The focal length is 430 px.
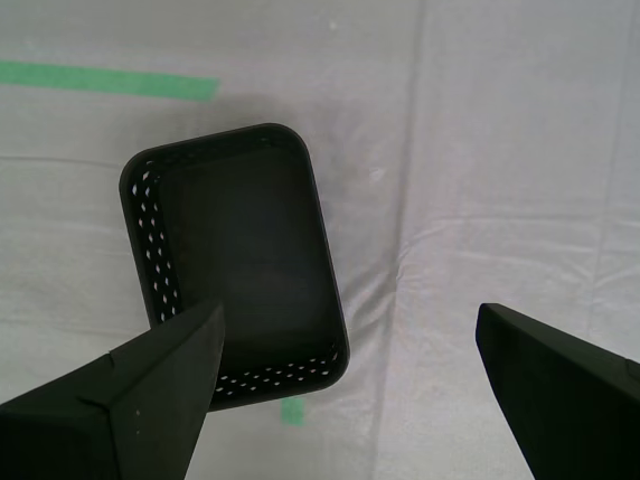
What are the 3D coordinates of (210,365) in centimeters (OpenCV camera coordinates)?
(-2.4, 2.8, 9.5)

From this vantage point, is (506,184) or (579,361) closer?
(579,361)

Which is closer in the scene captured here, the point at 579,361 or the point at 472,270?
the point at 579,361

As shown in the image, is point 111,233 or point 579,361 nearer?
point 579,361

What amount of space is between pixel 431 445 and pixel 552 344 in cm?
34.1

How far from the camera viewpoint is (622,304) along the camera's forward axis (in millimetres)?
368

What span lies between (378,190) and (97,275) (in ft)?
0.814

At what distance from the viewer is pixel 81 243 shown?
1.188ft

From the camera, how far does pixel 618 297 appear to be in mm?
367

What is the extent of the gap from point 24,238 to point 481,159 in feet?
1.280

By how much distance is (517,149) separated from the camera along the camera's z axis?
35.7 cm

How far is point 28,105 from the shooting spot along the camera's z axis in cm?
35.3

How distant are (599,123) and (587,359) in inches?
14.05

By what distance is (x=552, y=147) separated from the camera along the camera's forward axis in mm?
357

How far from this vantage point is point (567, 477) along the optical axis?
2.95 inches

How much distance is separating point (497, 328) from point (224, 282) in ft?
0.965

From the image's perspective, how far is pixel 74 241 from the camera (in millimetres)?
362

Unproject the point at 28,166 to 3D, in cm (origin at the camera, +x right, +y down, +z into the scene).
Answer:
(-24.5, -6.2, 35.6)

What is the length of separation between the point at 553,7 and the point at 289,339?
0.348 meters

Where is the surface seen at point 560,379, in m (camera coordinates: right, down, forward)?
(0.042, 0.025, 0.076)

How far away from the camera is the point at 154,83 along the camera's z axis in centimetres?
35.3
